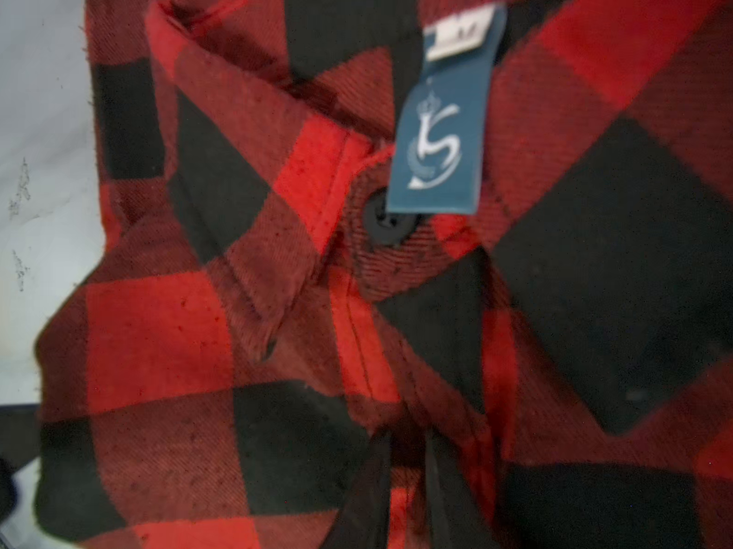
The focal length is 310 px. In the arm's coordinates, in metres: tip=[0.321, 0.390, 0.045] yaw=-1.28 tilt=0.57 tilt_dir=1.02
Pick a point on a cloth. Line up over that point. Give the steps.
Cloth: pixel (159, 336)
Going straight down, the gripper lands at: (402, 448)
Gap right in the image ≈ -0.077 m
Gap up in the image ≈ 0.030 m
Image right, in the arm's axes = (cos(yaw), sin(yaw)) = (cos(-1.28), sin(-1.28)) = (0.287, -0.958)
Image up, in the arm's axes = (-sin(yaw), cos(yaw)) = (0.958, 0.287)
Move = gap right × image right + gap up × image up = -0.077 × (0.287, -0.958) + 0.030 × (0.958, 0.287) = (0.007, 0.082) m
Target = tip + move = (0.321, 0.390) + (0.007, 0.082) = (0.328, 0.472) m
Distance to move = √(0.007² + 0.082²) = 0.082 m
Lined up before moving (within 0.02 m)? 0.082 ≥ 0.02, so no
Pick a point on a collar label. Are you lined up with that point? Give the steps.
Collar label: pixel (441, 129)
Going straight down, the gripper lands at: (402, 448)
Gap right in the image ≈ 0.019 m
Gap up in the image ≈ 0.078 m
Image right, in the arm's axes = (cos(yaw), sin(yaw)) = (cos(-1.28), sin(-1.28)) = (0.287, -0.958)
Image up, in the arm's axes = (-sin(yaw), cos(yaw)) = (0.958, 0.287)
Move = gap right × image right + gap up × image up = 0.019 × (0.287, -0.958) + 0.078 × (0.958, 0.287) = (0.080, 0.004) m
Target = tip + move = (0.321, 0.390) + (0.080, 0.004) = (0.401, 0.394) m
Distance to move = √(0.080² + 0.004²) = 0.080 m
Lined up (within 0.02 m)? 0.080 ≥ 0.02, so no
